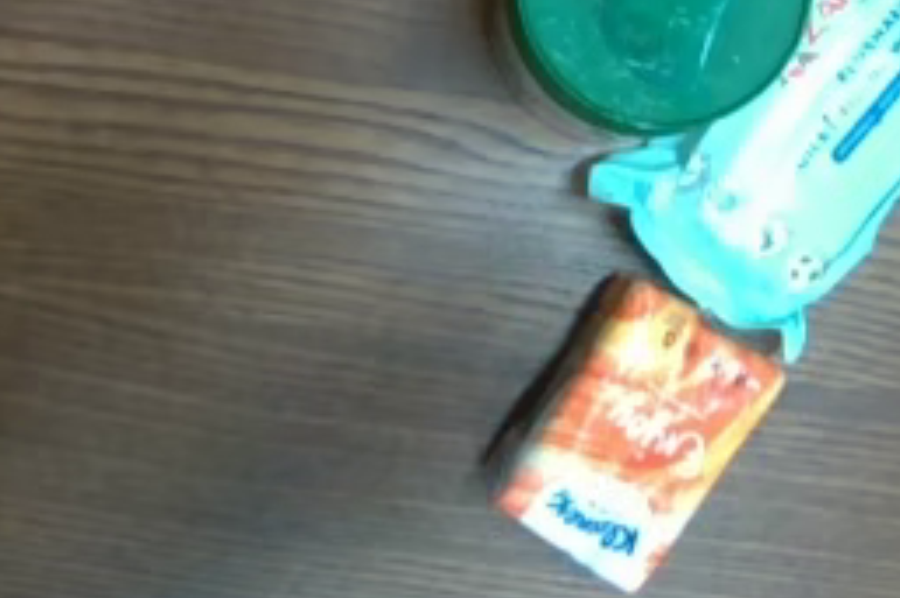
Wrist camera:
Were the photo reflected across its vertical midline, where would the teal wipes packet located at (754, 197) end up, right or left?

Left.

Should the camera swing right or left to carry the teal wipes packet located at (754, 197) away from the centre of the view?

Left.

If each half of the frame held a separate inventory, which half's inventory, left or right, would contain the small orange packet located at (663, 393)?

Right.

